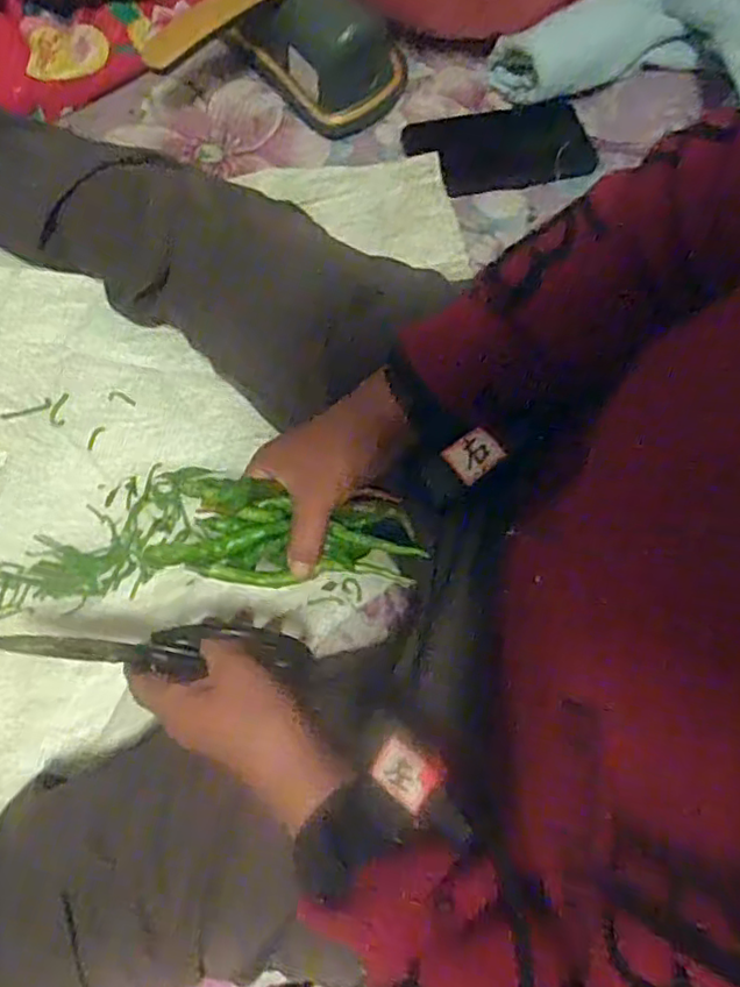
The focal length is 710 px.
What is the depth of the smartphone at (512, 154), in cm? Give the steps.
Edges: (405, 154), (583, 125)
Real size parallel to the image plane ≈ 16.3 cm
Apparent size = sqrt((583 - 405)^2 + (154 - 125)^2) = 180 px
Depth = focal length * real size / apparent size = 710 * 16.3 / 180 = 64.3 cm
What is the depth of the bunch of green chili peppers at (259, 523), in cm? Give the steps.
Edges: (188, 521), (424, 557)
Real size parallel to the image plane ≈ 13.9 cm
Apparent size = sqrt((424 - 188)^2 + (557 - 521)^2) = 239 px
Depth = focal length * real size / apparent size = 710 * 13.9 / 239 = 41.3 cm
